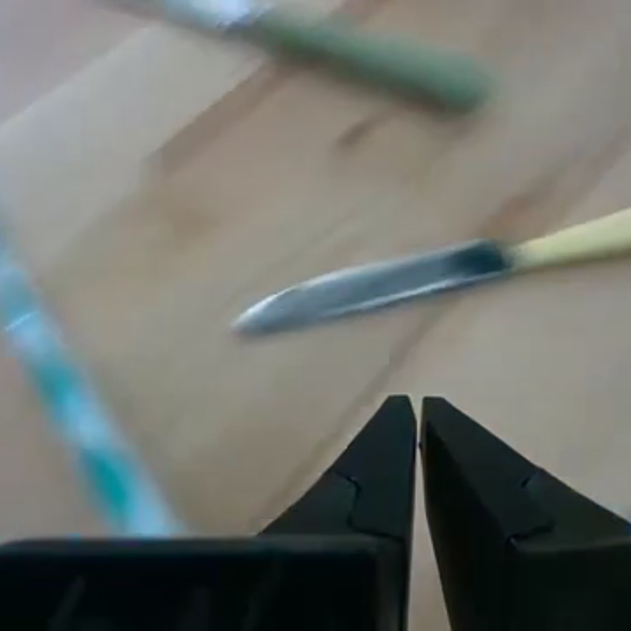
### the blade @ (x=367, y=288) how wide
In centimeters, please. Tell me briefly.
For the blade @ (x=367, y=288), the width is 1.6 centimeters.

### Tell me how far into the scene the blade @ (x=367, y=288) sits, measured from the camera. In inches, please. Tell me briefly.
The depth of the blade @ (x=367, y=288) is 8.2 inches.

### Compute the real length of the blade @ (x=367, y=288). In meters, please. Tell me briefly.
Based on the photo, the length of the blade @ (x=367, y=288) is estimated at 0.104 meters.

